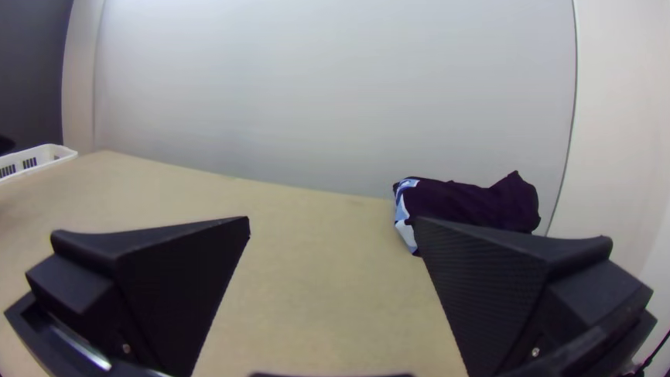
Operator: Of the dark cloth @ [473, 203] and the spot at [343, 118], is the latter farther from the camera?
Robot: yes
